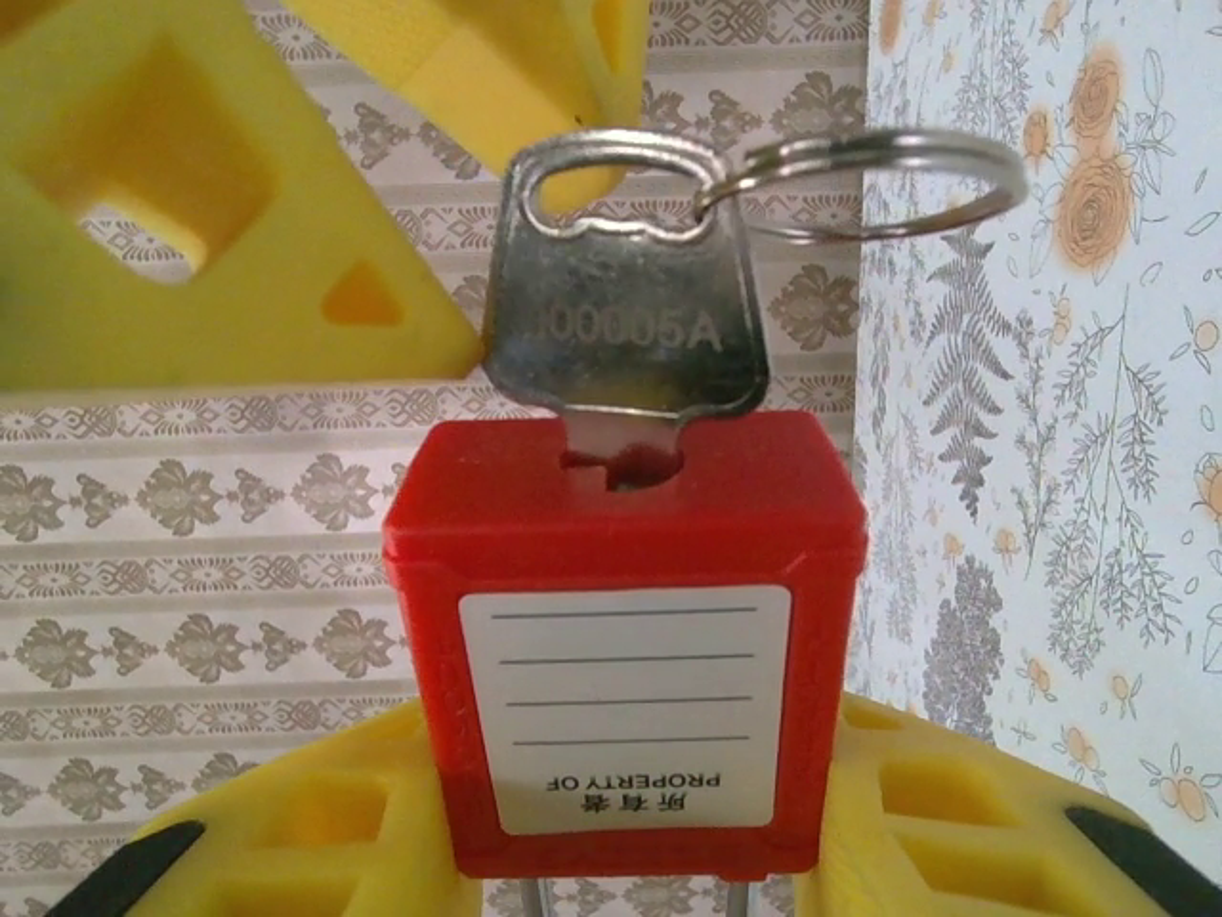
### How wide must the gripper open to fit around the red plastic block-shaped padlock (mm)? A rough figure will do.
around 37 mm

### Compute the depth of the red plastic block-shaped padlock in camera coordinates. Use mm. A rough figure will do.
around 63 mm

### Not the pixel distance, the real one: how far is the red plastic block-shaped padlock @ (631, 650) from the metal key @ (621, 319) (mm)? A rough figure will do.
around 28 mm

